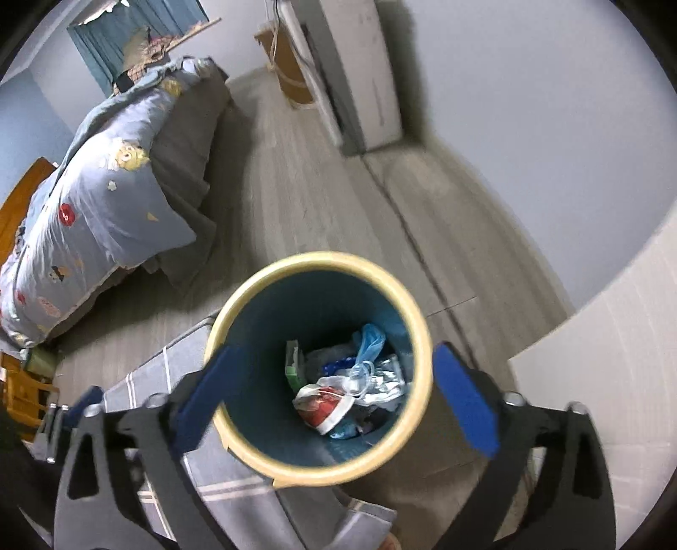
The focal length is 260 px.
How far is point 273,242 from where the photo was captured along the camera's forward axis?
72.0cm

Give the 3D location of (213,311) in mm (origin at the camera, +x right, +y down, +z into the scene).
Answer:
(-337, 93, 662)

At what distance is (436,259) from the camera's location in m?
0.557

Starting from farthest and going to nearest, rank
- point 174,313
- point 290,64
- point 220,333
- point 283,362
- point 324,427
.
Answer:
1. point 290,64
2. point 174,313
3. point 283,362
4. point 324,427
5. point 220,333

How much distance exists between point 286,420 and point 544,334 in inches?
20.46

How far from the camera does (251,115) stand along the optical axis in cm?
133.3

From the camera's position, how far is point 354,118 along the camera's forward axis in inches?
27.70

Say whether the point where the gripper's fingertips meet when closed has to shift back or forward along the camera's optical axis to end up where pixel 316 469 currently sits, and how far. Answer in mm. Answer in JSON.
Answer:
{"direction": "forward", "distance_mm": 68}

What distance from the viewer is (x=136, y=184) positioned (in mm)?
432

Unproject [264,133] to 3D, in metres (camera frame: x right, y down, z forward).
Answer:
(-0.354, -0.714, 1.120)

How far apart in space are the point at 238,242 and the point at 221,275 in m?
0.118

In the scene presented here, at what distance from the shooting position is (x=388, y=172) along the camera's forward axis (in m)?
0.735

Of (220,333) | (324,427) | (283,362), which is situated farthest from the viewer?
(283,362)

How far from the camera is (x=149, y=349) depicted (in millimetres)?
668

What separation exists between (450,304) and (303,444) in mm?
383

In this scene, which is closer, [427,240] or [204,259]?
[427,240]

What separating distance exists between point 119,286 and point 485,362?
1.367 meters

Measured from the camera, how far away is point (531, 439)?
0.045 metres

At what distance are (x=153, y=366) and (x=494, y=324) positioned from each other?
64.0 centimetres

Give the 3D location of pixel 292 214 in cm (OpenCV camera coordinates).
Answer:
(-12.7, -18.6, 75.3)

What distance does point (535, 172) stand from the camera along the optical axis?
0.337 meters

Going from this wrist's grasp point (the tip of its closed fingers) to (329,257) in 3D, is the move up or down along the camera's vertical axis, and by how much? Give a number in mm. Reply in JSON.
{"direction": "up", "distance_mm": 60}

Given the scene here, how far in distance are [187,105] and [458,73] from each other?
41.90 inches

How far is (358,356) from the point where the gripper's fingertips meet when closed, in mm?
288

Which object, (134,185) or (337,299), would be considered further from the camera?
(134,185)

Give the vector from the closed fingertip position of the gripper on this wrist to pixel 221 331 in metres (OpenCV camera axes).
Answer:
(-0.144, 0.031, 0.171)

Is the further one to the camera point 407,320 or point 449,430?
point 449,430
